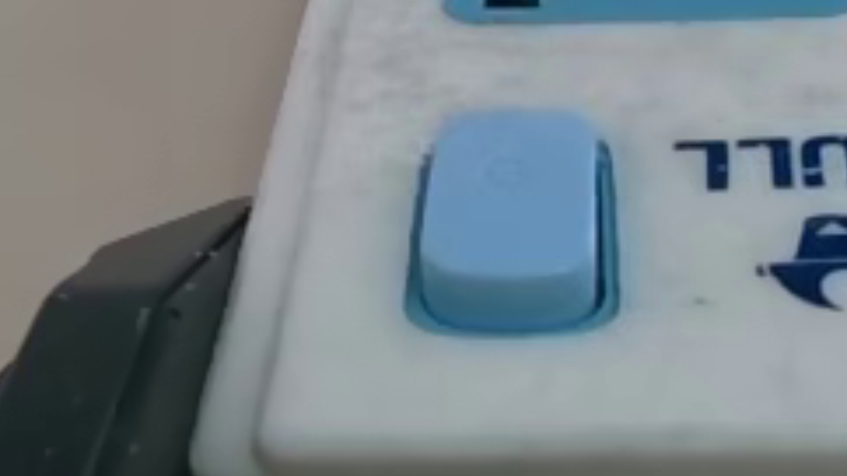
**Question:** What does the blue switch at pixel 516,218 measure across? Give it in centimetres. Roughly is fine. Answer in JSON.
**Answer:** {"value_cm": 1}

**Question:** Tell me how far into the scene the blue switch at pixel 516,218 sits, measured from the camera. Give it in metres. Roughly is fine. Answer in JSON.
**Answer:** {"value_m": 0.08}

